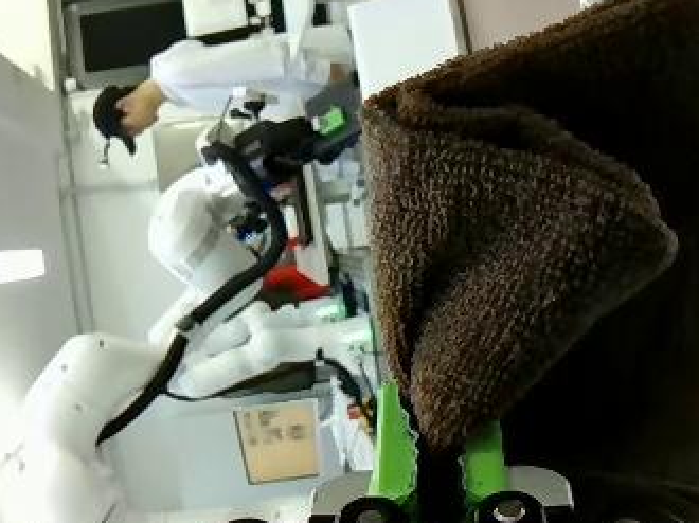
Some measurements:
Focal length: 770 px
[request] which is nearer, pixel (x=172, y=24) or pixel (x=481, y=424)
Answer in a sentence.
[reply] For pixel (x=172, y=24) versus pixel (x=481, y=424), closer to the camera is pixel (x=481, y=424).
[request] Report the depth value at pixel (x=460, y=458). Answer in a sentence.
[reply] Along the camera's viewing axis, pixel (x=460, y=458) is 0.120 meters out.
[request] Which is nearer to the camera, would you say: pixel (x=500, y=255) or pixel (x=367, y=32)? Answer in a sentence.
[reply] In the comparison between pixel (x=500, y=255) and pixel (x=367, y=32), the closer to the camera is pixel (x=500, y=255).
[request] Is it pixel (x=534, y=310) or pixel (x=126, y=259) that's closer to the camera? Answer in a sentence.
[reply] Depth-wise, of pixel (x=534, y=310) and pixel (x=126, y=259), the nearer is pixel (x=534, y=310).
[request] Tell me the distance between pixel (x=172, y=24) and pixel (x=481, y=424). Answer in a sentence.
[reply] As the crow flies, pixel (x=172, y=24) to pixel (x=481, y=424) is 6.401 meters.
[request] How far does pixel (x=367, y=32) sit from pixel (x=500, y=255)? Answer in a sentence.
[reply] The vector from pixel (x=500, y=255) to pixel (x=367, y=32) has a length of 0.644 meters.
